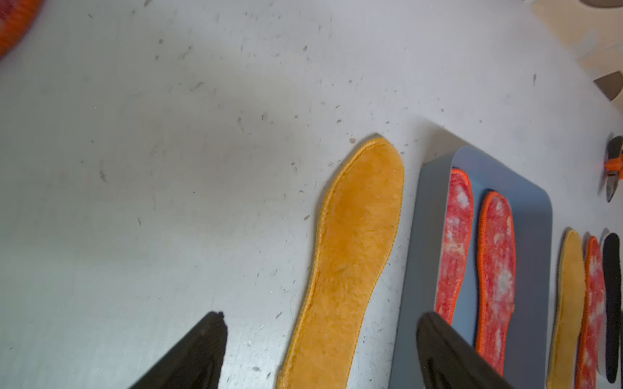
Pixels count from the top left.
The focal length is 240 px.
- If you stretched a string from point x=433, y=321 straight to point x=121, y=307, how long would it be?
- 0.167 meters
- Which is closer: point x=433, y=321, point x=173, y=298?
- point x=433, y=321
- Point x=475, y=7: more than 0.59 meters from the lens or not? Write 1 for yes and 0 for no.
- 0
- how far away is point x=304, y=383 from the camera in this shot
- 0.185 meters
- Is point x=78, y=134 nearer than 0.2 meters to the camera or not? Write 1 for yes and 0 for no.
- 1
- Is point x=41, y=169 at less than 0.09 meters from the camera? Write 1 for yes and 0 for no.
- 0
